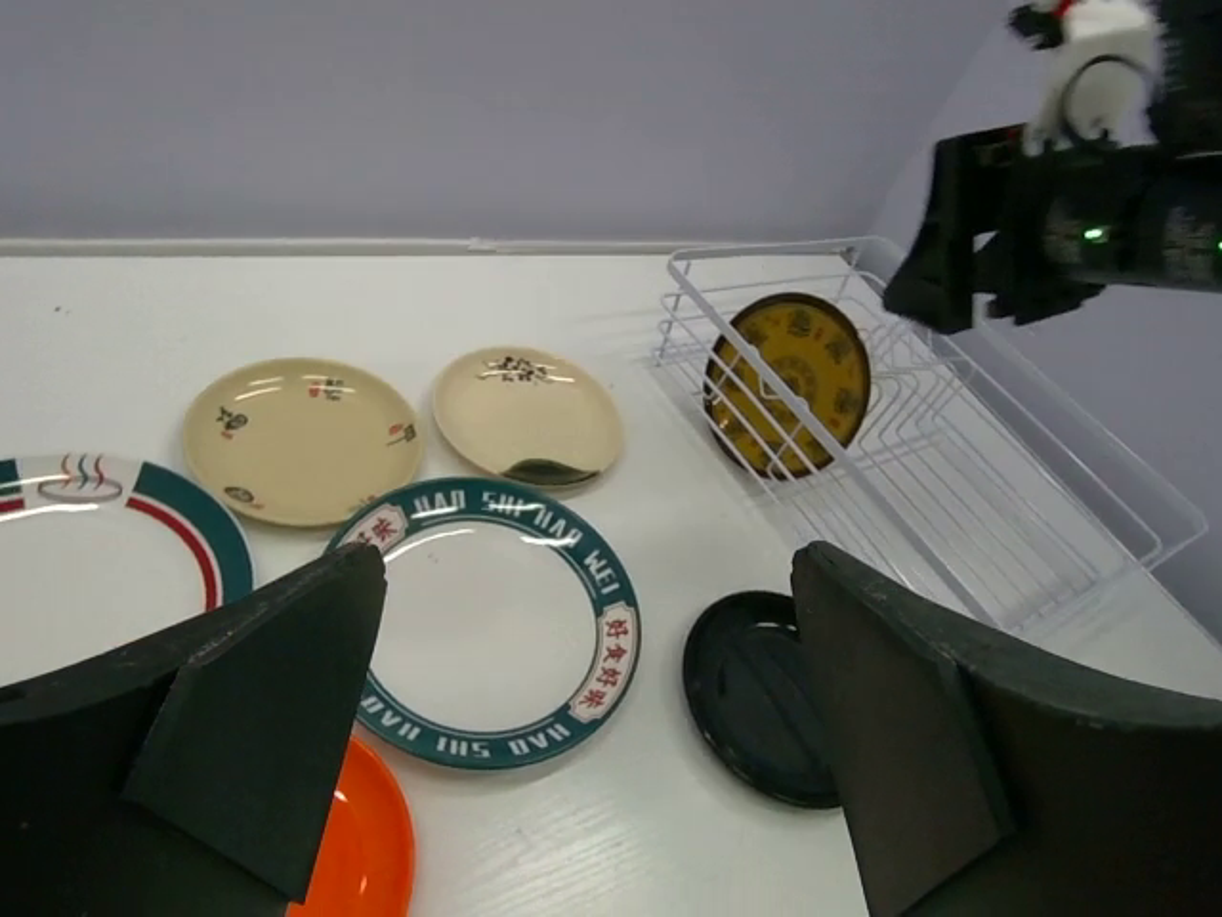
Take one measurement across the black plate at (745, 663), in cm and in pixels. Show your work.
True span ≈ 13.2 cm
Edge pixels: (728, 597), (774, 797)
Span in pixels = √((774 − 728)² + (797 − 597)²) = 205 px
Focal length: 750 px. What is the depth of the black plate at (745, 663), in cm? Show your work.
Depth = focal length × true span / span in pixels = 750 × 13.2 / 205 = 48.3 cm
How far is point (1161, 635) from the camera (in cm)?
66.4
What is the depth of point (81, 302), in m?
0.527
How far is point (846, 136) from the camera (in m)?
0.870
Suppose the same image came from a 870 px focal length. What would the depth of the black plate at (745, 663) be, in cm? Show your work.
Depth = focal length × true span / span in pixels = 870 × 13.2 / 205 = 56.0 cm
